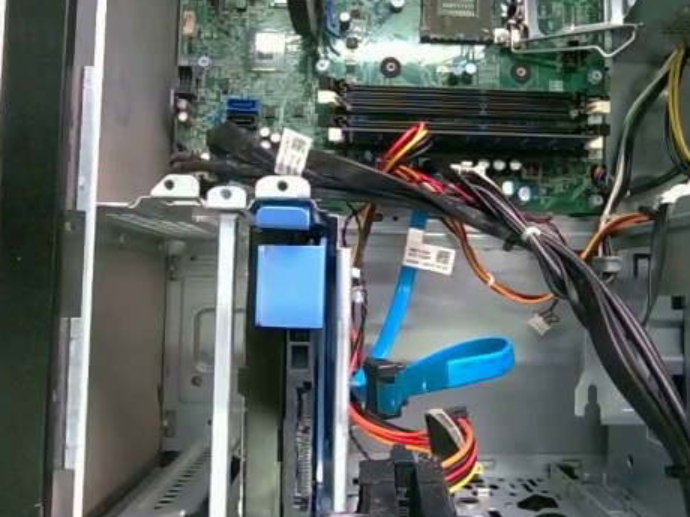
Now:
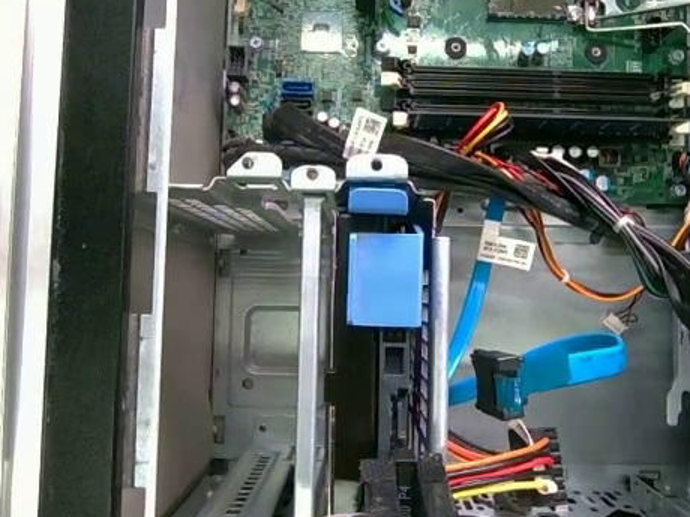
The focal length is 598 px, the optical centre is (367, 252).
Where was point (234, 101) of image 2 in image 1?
[182, 117]
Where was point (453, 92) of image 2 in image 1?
[386, 109]
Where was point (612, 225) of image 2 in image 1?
[520, 234]
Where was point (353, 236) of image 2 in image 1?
[261, 248]
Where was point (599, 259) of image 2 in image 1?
[528, 264]
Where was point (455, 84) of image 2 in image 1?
[388, 102]
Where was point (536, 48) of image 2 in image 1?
[464, 68]
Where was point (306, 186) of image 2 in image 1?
[220, 205]
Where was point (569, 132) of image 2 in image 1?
[493, 146]
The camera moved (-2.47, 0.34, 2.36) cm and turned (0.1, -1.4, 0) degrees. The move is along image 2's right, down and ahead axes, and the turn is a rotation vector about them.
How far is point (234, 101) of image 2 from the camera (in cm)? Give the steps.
Match in image 1: (182, 117)
Lens distortion: small
Corrected for the turn = (182, 117) rotated by (-0.1, 1.4, 0) degrees = (198, 119)
Parallax in x = 198 − 234 = -36 px
Pixels from centre = 198 − 367 = -169 px
Depth = (focal length × move right − pixels from centre × move ahead) ÷ parallax = (598 × (-2.47) − (-169) × 2.36) ÷ (-36) = (-1477.06 − (-398.84)) ÷ (-36) = -1078.22 ÷ (-36) = 30.0 cm
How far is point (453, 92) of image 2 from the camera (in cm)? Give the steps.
Match in image 1: (386, 109)
Lens distortion: small
Corrected for the turn = (386, 109) rotated by (-0.1, 1.4, 0) degrees = (401, 110)
Parallax in x = 401 − 453 = -52 px
Pixels from centre = 401 − 367 = 34 px
Depth = (focal length × move right − pixels from centre × move ahead) ÷ parallax = (598 × (-2.47) − 34 × 2.36) ÷ (-52) = (-1477.06 − 80.24) ÷ (-52) = -1557.3 ÷ (-52) = 29.9 cm
